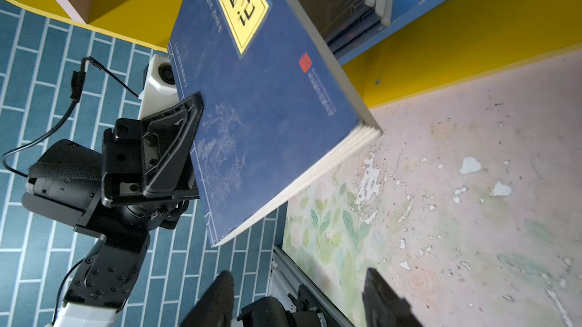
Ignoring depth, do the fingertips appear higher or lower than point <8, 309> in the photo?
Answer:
Higher.
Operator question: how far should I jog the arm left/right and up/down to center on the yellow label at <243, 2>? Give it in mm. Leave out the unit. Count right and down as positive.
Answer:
-28, -101
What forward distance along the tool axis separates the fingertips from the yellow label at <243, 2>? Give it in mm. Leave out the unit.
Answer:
94
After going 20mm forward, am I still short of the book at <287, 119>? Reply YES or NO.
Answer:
YES.
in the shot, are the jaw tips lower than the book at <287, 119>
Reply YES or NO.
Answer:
YES.
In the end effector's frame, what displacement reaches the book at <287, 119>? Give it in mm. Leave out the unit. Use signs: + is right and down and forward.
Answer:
-1, -53, 37
